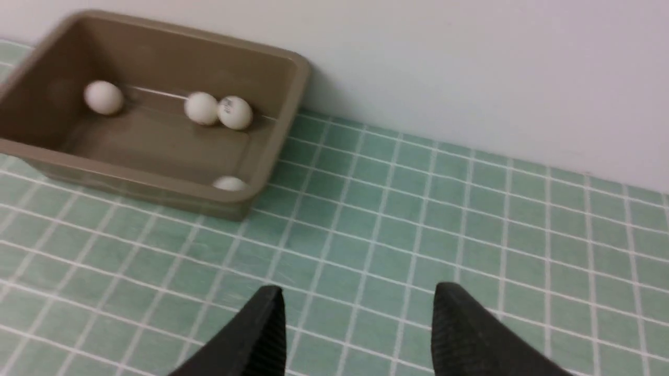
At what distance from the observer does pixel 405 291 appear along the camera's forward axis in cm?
48.6

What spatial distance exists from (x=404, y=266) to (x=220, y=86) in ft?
1.020

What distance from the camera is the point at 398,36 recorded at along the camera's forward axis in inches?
19.55

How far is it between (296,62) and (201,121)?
0.451ft

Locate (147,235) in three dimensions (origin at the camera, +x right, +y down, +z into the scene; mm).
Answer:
(-194, 38, 467)

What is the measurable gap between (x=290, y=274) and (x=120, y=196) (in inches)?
7.63

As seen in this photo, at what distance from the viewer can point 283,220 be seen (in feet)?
1.700

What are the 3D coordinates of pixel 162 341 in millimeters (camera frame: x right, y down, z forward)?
(-152, 120, 396)

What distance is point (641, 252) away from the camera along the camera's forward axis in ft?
1.771

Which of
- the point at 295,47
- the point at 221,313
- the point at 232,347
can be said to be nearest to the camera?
the point at 232,347

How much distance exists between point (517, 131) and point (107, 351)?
0.468m

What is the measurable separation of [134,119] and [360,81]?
0.905 ft

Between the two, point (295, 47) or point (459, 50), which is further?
point (295, 47)

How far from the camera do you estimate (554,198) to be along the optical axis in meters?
0.570

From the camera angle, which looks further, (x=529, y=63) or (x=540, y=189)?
(x=540, y=189)

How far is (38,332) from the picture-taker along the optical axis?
0.370m

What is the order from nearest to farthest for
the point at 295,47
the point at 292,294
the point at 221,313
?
the point at 221,313, the point at 292,294, the point at 295,47

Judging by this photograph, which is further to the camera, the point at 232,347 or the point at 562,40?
the point at 562,40

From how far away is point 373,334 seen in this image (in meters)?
0.456

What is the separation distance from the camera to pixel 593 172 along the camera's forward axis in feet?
1.849

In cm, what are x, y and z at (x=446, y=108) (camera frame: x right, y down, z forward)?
(11.9, -10.4, 55.7)

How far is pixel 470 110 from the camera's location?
0.551 metres

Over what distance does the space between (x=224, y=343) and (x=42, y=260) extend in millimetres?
408
